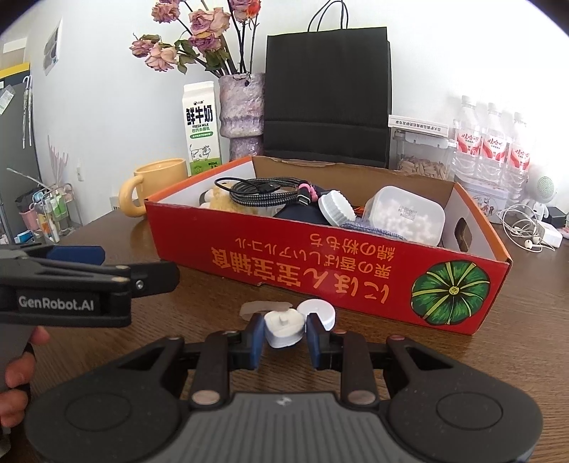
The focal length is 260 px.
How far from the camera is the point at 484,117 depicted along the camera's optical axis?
0.357 m

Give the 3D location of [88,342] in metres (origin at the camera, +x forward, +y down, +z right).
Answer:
(0.167, 0.071, -0.164)

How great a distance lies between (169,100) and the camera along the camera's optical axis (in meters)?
0.684

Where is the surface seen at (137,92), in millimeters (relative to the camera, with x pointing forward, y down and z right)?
(717, -605, -544)

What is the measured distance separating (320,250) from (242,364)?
4.36 inches

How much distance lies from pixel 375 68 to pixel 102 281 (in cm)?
48.5

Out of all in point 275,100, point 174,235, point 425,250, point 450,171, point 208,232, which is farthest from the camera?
point 275,100

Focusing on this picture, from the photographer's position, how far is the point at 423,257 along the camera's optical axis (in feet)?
0.507

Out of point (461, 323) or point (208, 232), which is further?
point (208, 232)

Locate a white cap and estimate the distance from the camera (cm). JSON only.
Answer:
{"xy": [336, 208], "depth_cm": 24.0}

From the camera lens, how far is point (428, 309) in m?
0.172

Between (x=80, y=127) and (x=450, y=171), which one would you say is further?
(x=80, y=127)

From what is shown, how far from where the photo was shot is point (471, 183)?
359 millimetres

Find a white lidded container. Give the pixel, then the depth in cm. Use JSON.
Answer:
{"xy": [405, 213], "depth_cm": 19.5}

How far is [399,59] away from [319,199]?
0.441 metres

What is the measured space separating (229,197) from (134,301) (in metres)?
0.146

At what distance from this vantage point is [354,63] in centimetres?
36.6

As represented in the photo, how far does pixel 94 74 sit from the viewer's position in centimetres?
76.3

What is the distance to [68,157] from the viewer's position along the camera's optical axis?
1.155m
